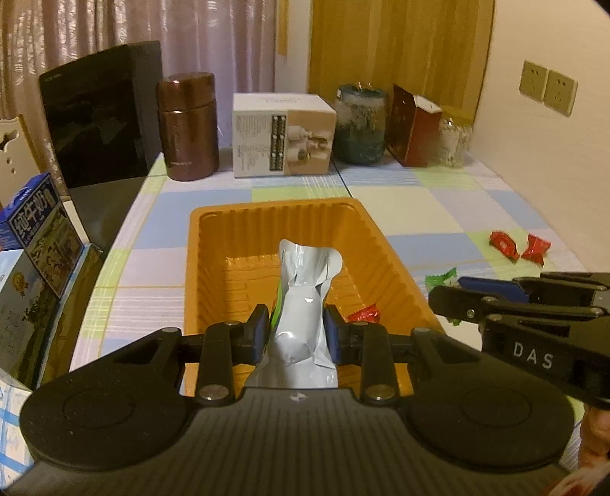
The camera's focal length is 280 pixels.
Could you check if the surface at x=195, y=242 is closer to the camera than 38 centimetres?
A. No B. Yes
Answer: B.
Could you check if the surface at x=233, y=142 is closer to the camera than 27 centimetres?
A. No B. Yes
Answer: A.
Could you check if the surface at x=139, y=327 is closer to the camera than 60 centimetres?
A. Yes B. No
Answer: A.
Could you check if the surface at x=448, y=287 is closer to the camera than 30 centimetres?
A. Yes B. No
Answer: A.
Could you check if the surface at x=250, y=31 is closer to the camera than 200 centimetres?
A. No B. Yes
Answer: B.
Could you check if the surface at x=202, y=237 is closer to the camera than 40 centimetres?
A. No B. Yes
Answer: B.
